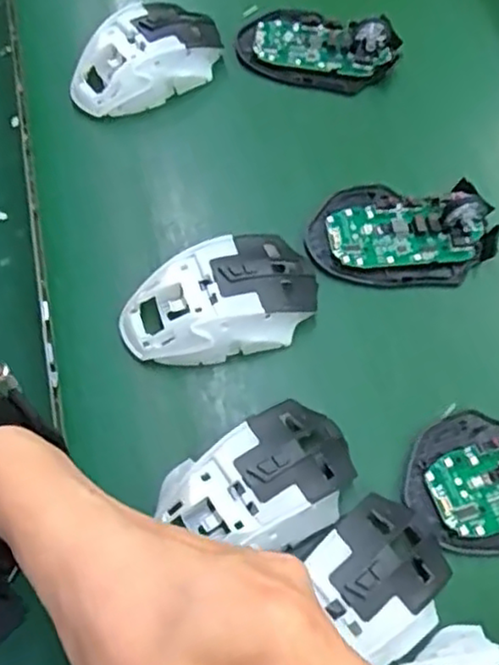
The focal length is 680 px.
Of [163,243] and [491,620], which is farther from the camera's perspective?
[163,243]

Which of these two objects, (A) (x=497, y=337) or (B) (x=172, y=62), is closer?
(A) (x=497, y=337)

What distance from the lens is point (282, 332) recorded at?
0.40 m

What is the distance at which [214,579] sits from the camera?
204 mm

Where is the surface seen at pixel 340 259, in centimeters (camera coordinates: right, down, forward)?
(5.6, -4.5, 42.5)

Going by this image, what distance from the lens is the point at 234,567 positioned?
0.690 ft

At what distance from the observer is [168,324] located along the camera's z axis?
0.39 meters

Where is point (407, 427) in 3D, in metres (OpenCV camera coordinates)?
(0.088, 0.053, 0.384)

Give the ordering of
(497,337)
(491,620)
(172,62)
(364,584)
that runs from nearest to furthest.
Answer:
(364,584)
(491,620)
(497,337)
(172,62)

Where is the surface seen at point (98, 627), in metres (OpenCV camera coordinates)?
(-0.045, 0.088, 0.199)

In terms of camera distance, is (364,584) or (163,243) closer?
(364,584)

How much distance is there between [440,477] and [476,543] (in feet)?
0.12

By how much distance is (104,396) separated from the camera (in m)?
0.39

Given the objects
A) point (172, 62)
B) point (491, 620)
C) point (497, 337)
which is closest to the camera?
point (491, 620)

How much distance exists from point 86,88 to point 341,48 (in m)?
0.19

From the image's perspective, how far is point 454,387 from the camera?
1.304 ft

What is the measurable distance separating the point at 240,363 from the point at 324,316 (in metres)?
0.06

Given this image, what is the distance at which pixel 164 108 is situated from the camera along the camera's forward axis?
0.48 metres

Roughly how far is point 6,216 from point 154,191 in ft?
0.32

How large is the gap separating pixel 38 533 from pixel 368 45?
42.1 cm

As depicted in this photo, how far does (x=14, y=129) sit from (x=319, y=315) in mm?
251

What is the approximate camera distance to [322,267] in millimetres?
425

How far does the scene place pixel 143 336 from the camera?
391 millimetres
